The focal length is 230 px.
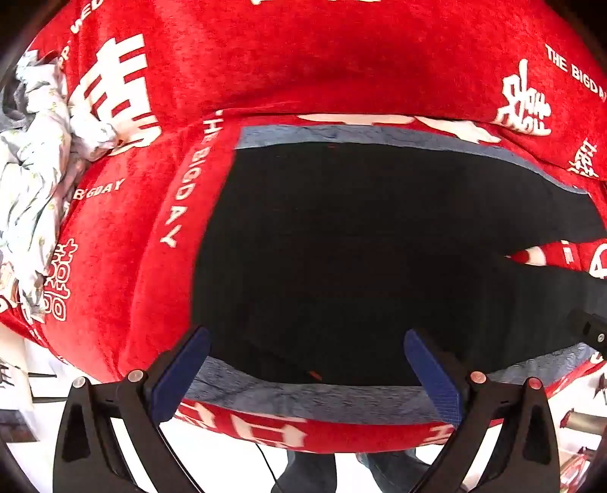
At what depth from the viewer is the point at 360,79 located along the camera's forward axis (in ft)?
0.980

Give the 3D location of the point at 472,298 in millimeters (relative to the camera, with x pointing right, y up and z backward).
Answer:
(166, -41, -183)

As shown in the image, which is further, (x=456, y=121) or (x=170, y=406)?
(x=456, y=121)

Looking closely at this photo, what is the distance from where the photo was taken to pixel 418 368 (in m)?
0.090

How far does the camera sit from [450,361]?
0.236ft

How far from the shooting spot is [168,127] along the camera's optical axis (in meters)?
0.410

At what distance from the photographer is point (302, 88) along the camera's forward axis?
0.331m

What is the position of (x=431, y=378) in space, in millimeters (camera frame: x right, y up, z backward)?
(53, -50, -76)

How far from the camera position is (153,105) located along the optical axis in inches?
14.17

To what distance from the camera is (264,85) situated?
33.2 cm

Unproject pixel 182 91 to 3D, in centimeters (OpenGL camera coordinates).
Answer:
(-24.9, 33.9, -33.8)

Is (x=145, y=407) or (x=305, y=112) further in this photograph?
(x=305, y=112)

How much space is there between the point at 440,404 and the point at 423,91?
437 mm

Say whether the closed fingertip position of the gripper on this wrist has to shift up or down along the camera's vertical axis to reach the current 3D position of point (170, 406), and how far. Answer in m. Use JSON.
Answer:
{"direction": "down", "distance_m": 0.022}

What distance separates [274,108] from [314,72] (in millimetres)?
104

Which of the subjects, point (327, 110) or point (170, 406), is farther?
point (327, 110)

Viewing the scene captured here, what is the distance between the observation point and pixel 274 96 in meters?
0.350

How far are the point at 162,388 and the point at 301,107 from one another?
43.9 cm

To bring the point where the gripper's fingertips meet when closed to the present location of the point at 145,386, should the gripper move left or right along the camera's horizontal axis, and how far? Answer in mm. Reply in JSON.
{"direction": "left", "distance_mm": 54}

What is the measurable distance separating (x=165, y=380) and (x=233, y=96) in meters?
0.461

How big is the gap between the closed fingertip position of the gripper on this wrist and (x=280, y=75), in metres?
0.397

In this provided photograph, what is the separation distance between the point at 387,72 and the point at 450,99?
127 millimetres

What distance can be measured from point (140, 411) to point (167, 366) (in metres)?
0.030

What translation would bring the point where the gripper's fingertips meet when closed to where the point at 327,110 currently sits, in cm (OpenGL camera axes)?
(4.3, 29.7, -22.7)

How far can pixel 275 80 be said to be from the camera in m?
0.323
